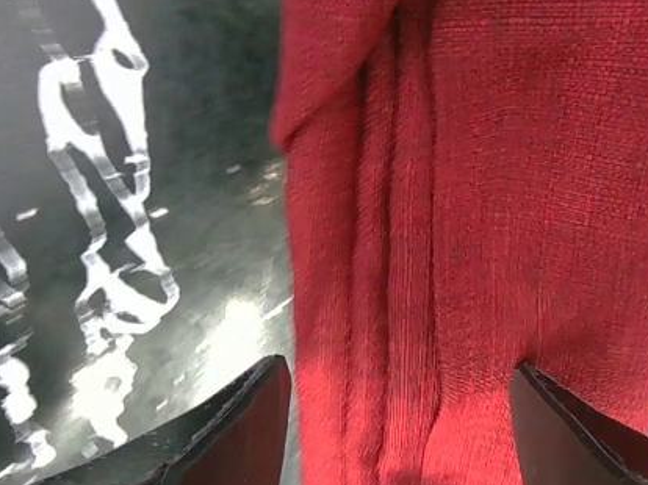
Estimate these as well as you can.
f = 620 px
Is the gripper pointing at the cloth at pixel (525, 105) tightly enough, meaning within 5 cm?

no

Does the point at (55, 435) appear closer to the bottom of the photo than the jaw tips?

yes

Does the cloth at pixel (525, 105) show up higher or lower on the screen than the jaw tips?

higher

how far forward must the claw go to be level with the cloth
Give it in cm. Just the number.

2.6

